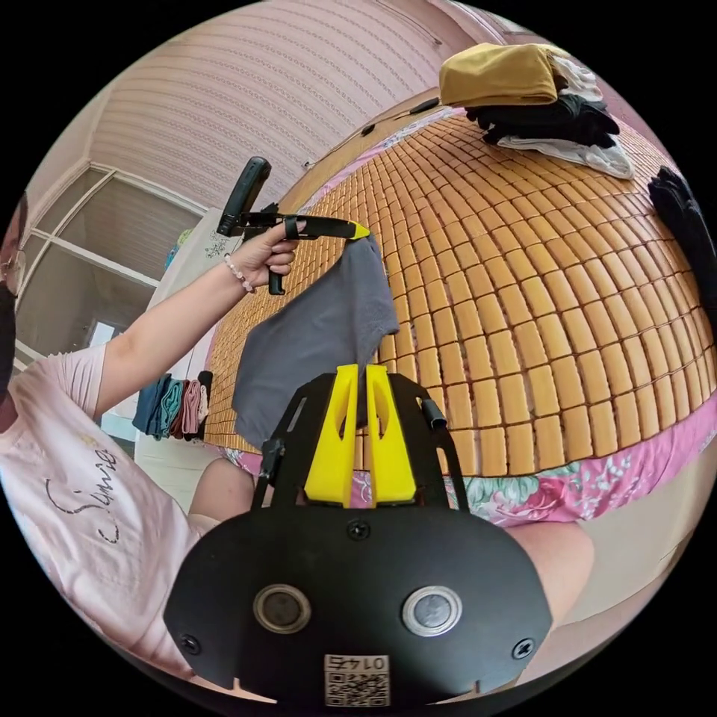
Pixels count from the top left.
Camera-wise, the point at (x=216, y=211) or the point at (x=542, y=309), which is closer?
The point at (x=542, y=309)
Tell me the distance from the viewpoint to the point at (x=429, y=477).
0.061 m
Pick the nearer of the point at (x=399, y=424) and the point at (x=520, y=381).
The point at (x=399, y=424)
Find the distance between the point at (x=334, y=538) and the camera.
0.042 m
What distance is the point at (x=526, y=275) from the camera at?
0.136 m
